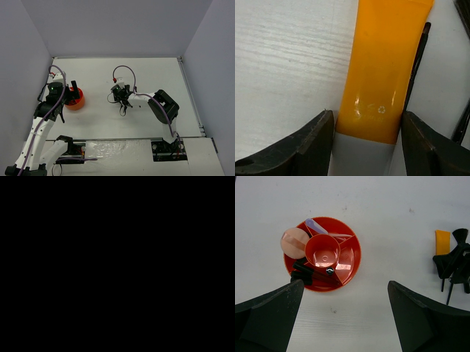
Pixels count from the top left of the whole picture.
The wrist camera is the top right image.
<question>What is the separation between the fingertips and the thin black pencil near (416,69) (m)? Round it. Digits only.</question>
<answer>0.04</answer>
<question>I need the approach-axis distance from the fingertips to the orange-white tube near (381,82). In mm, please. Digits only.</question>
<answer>7</answer>
